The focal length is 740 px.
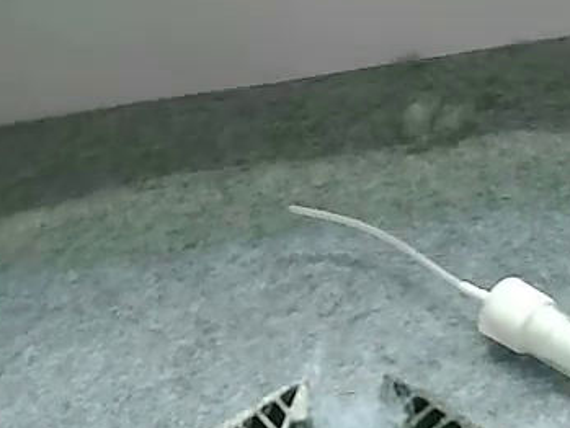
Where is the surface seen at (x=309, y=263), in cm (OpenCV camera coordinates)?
(1.1, 2.2, 32.0)

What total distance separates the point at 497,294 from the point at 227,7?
0.27 metres

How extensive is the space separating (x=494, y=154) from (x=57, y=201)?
236mm

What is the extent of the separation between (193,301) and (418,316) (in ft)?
0.33

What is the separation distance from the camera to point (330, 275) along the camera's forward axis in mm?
310

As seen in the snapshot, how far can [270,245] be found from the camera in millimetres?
338

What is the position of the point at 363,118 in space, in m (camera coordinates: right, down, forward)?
(0.043, -0.052, 0.404)

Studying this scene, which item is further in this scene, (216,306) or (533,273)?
(216,306)

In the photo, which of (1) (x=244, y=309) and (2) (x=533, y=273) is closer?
(2) (x=533, y=273)

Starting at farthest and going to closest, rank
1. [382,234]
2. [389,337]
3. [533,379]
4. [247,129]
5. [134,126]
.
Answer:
[134,126]
[247,129]
[382,234]
[389,337]
[533,379]

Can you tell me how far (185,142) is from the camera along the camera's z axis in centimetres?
43.4

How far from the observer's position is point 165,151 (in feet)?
1.42

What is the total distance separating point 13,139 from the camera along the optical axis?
0.50 metres

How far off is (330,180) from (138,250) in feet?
0.33

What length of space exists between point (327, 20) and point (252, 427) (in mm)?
361

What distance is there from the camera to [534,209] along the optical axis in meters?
0.31

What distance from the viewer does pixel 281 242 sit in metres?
0.34

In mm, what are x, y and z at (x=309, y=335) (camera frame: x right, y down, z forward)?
(9, 48, 286)

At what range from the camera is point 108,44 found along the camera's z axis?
0.48 meters

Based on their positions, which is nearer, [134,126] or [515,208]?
[515,208]

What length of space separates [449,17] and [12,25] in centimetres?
26.5

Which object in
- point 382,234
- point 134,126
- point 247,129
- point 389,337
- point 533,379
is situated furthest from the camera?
point 134,126

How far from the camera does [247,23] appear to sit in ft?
1.50
